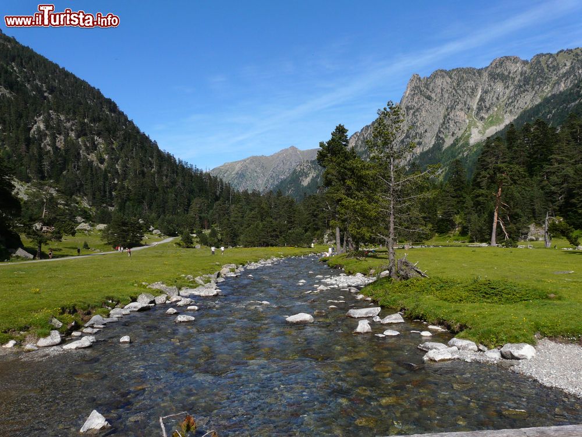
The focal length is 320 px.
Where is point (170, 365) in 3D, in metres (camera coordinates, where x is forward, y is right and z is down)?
(16.02, -6.01, 7.32)

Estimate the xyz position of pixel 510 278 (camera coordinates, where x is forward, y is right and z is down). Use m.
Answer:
(30.23, 20.69, 5.69)

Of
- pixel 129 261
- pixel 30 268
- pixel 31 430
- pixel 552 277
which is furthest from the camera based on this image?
pixel 129 261

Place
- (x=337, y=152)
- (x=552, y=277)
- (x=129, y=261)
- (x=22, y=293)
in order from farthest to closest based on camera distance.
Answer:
(x=337, y=152)
(x=129, y=261)
(x=552, y=277)
(x=22, y=293)

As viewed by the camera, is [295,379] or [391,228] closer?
[295,379]

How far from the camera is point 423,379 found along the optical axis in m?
14.0

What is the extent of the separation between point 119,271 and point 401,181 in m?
36.3

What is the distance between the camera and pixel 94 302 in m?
25.5

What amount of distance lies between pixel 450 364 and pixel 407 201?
1987 centimetres

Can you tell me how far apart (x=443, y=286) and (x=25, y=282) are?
38864 millimetres

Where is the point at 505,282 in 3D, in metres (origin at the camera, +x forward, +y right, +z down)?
(24.73, 16.57, 4.97)

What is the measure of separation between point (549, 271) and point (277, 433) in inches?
1436

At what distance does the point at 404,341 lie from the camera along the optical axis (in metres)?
18.6

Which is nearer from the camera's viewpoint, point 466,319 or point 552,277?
point 466,319

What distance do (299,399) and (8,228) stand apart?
76915mm

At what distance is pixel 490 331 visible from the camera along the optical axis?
685 inches

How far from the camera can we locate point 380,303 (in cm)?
2750

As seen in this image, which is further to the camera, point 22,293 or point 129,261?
point 129,261

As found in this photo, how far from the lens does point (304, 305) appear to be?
28656 millimetres

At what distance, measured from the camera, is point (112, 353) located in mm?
17422

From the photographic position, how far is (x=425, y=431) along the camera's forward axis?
1021 cm

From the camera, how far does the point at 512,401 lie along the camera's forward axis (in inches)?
465

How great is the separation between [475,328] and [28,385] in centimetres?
2212
